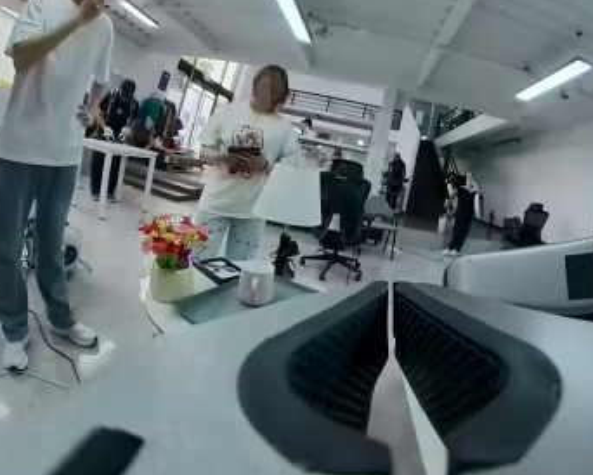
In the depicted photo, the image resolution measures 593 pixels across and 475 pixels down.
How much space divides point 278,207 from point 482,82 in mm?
3805

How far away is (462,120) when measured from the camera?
3.87m

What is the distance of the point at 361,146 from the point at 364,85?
107.2 cm

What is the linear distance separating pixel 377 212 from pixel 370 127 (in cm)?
143.0

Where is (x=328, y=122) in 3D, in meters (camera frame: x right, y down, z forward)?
(0.439, -1.806, 3.907)

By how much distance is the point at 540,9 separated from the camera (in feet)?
3.27

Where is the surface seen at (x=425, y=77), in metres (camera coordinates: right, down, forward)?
(1.766, -2.277, 2.953)

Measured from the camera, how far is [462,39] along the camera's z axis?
1.92 m

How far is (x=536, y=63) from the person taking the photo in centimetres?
171.1

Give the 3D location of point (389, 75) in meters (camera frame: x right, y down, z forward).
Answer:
(1.358, -2.550, 3.433)

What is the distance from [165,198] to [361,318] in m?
4.63

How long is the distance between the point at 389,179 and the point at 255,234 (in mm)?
3423

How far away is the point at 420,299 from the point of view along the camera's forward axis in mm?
92

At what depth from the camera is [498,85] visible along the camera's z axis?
2.52m

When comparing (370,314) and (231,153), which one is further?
(231,153)

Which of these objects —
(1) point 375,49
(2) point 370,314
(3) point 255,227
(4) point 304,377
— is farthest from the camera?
(1) point 375,49

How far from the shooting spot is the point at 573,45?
1.16 m

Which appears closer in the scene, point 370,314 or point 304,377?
point 304,377

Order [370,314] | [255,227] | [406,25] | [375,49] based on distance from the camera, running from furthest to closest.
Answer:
[375,49], [406,25], [255,227], [370,314]

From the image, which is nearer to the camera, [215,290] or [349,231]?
[215,290]

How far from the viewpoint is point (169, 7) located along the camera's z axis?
9.021 ft

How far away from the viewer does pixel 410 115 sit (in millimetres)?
4142

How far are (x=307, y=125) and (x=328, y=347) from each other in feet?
13.87
